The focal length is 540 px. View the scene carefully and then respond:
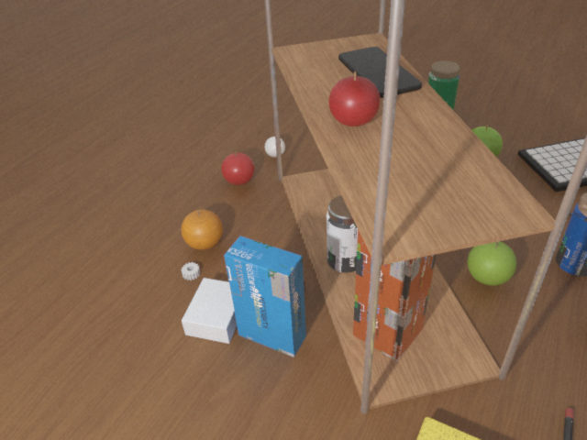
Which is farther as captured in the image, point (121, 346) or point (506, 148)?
point (506, 148)

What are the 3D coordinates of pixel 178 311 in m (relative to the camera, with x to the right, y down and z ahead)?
(-0.178, 0.141, 0.827)

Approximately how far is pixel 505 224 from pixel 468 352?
269 mm

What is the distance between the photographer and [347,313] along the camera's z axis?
0.80 metres

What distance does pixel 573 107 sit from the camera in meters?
1.23

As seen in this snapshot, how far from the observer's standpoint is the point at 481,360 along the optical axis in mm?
730

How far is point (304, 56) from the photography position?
861mm

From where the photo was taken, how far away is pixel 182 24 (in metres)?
1.72

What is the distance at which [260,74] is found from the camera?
4.676 ft

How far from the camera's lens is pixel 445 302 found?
0.81m

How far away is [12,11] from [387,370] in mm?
1861

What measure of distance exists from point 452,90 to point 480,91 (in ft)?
0.66

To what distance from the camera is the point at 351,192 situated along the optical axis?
0.59 meters

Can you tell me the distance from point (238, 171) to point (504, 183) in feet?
1.81

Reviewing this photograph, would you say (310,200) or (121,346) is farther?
(310,200)

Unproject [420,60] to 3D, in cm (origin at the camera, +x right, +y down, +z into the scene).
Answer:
(34.3, -42.9, 144.5)

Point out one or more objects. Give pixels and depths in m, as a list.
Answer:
- gear [191, 270]: 0.874 m
- box [211, 313]: 0.777 m
- phone [375, 69]: 0.797 m

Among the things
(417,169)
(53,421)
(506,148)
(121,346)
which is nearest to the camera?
(417,169)
